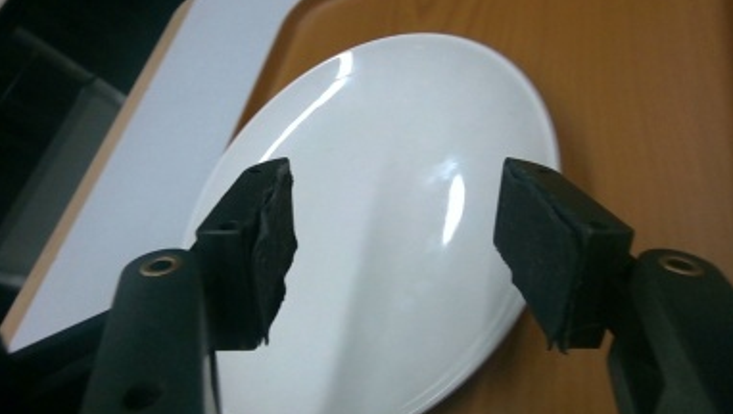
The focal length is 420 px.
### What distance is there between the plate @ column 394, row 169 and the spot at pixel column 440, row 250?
Close to 56mm.

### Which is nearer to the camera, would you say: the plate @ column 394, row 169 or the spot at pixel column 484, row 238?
The spot at pixel column 484, row 238 is in front.

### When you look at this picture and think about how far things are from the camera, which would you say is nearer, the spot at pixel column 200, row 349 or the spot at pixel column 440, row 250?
That's the spot at pixel column 200, row 349.

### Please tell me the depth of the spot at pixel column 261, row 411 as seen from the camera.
The spot at pixel column 261, row 411 sits about 176mm away.

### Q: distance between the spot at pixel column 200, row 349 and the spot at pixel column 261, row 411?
I'd say 138mm.

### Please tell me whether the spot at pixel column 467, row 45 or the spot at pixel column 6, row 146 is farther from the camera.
Looks like the spot at pixel column 6, row 146.

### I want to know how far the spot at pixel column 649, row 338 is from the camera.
It's 65mm away.

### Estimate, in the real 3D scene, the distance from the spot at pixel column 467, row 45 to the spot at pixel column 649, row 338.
About 164mm.

